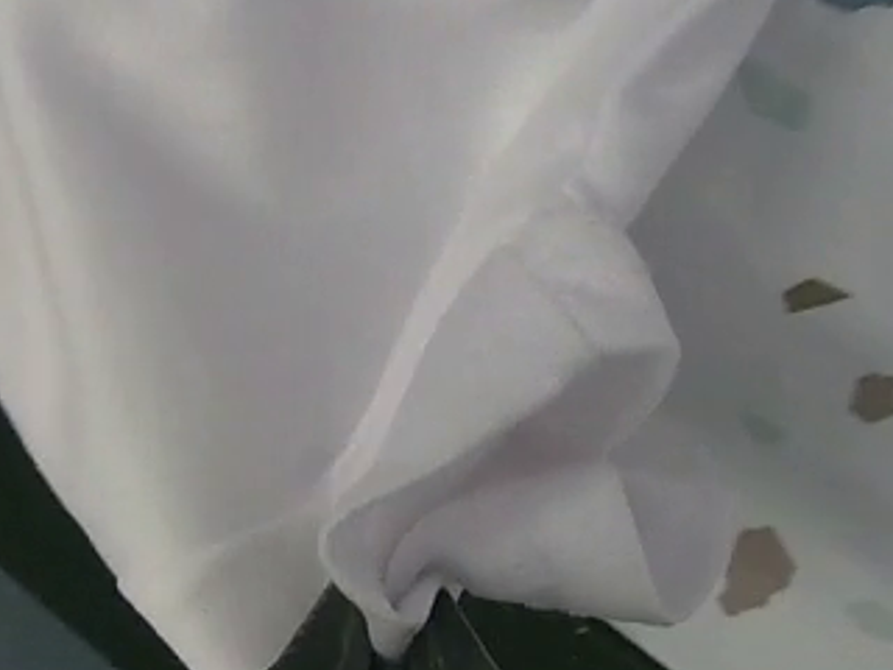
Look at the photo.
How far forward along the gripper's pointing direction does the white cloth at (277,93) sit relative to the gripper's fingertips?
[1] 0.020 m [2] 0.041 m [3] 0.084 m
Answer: 3
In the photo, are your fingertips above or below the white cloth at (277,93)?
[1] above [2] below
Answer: 2
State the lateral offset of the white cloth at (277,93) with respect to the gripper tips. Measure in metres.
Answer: Left: 0.020 m.
